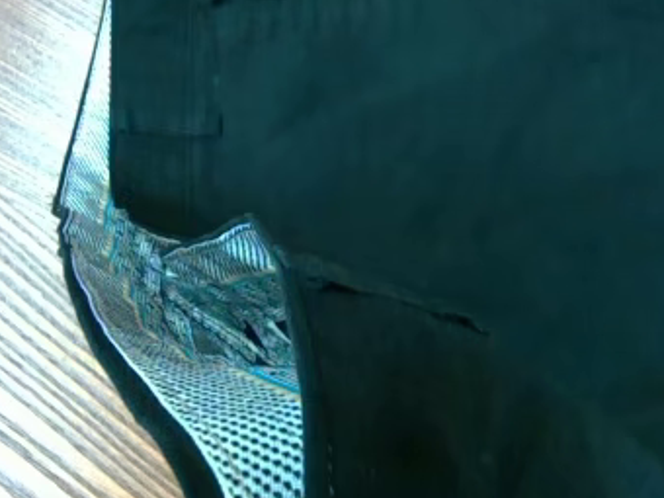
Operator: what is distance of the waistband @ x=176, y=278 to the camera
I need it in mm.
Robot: 296 millimeters.
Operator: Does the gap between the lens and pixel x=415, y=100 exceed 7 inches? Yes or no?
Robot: Yes.
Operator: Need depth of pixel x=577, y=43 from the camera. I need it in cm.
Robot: 33.4 centimeters.
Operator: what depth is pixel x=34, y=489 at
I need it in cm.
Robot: 28.9 centimeters.
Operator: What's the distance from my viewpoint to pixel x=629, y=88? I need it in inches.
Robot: 13.2 inches.
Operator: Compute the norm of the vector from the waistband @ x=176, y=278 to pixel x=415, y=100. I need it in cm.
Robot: 14.5 centimeters.
